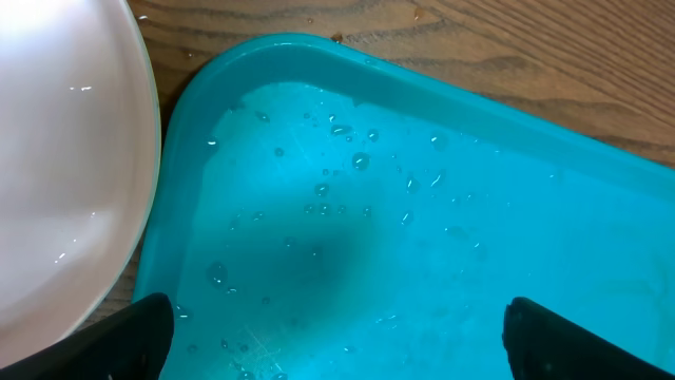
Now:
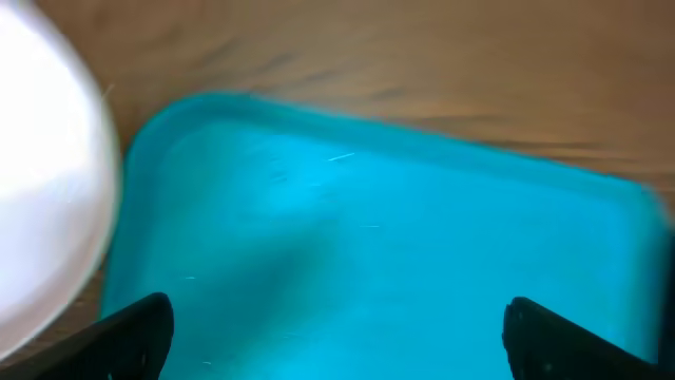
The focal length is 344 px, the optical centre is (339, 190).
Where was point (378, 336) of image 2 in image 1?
[447, 356]
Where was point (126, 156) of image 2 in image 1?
[174, 111]
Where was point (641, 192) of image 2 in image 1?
out of view
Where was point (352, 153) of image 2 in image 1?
[457, 137]
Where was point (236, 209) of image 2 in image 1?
[309, 196]
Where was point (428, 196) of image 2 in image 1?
[530, 199]
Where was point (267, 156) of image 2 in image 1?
[355, 130]
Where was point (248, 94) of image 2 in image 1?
[341, 40]
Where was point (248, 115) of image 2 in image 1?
[341, 71]
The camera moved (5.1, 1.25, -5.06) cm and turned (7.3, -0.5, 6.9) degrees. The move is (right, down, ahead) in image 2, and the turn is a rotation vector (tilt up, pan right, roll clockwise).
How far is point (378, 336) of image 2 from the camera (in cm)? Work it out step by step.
In image 1: (447, 356)
Lens distortion: small
With the camera's turn undone = (447, 356) rotated by (-7.3, 0.5, -6.9) degrees = (482, 398)
Disparity in x = 482 - 378 = 104 px
Pixels from centre = 482 - 339 = 143 px
Depth = (focal length * move right - pixels from centre * move ahead) / disparity = (344 * 5.1 - 143 * (-5.06)) / 104 = (1754.4 - (-723.58)) / 104 = 2477.98 / 104 = 23.8 cm
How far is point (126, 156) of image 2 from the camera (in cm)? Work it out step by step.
In image 1: (174, 111)
Lens distortion: small
With the camera's turn undone = (174, 111) rotated by (-7.3, 0.5, -6.9) degrees = (175, 176)
Disparity in x = 175 - 126 = 49 px
Pixels from centre = 175 - 339 = -164 px
Depth = (focal length * move right - pixels from centre * move ahead) / disparity = (344 * 5.1 - (-164) * (-5.06)) / 49 = (1754.4 - 829.84) / 49 = 924.56 / 49 = 18.9 cm
